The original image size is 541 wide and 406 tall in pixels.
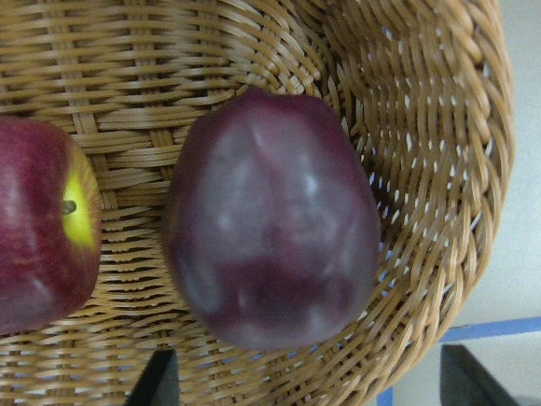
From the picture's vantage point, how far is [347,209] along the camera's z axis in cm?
14.7

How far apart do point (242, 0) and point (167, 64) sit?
0.133ft

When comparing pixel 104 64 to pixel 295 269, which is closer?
pixel 295 269

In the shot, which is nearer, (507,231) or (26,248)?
(26,248)

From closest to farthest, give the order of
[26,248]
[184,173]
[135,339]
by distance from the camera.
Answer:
[26,248]
[184,173]
[135,339]

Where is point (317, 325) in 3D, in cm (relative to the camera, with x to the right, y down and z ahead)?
(1.7, 4.3, 15.4)

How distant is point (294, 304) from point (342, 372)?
2.15 inches

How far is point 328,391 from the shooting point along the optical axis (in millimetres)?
183

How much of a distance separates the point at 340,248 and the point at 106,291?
12.6 centimetres

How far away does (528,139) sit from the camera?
0.217m

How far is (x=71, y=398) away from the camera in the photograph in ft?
0.655

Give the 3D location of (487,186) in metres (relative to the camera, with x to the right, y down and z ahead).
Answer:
(0.075, -0.006, 0.148)

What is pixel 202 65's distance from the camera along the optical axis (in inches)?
7.23

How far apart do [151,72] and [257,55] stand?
45mm

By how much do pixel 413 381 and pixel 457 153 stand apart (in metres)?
0.173

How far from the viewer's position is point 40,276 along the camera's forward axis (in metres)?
0.135

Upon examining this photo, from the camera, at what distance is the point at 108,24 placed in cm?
17.4

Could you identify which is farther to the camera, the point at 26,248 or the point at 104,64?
the point at 104,64

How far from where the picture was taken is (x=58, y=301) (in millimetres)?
144

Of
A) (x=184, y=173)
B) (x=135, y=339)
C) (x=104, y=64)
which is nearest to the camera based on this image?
(x=184, y=173)

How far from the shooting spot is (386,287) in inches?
7.33

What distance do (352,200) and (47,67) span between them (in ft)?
0.439

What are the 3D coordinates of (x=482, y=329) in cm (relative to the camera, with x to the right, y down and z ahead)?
(12.7, 7.5, 25.9)
